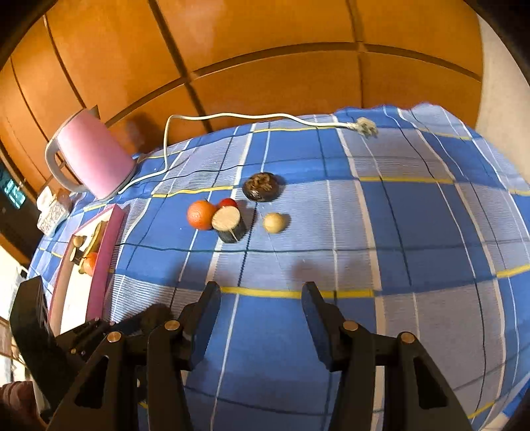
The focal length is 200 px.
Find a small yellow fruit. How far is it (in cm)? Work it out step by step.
Location: (273, 222)
Opposite edges: (263, 223), (285, 223)
Size in pixels = 285 - 263 = 22 px
Physical size ≈ 2.4 cm
Depth = focal length × physical size / size in pixels = 200 × 2.4 / 22 = 21.8 cm
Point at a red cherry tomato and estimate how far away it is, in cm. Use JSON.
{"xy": [227, 202], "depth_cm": 24.7}
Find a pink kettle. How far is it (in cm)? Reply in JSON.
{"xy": [94, 156], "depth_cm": 32.4}
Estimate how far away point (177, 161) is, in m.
0.396
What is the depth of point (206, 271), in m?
0.219
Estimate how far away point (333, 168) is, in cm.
26.6
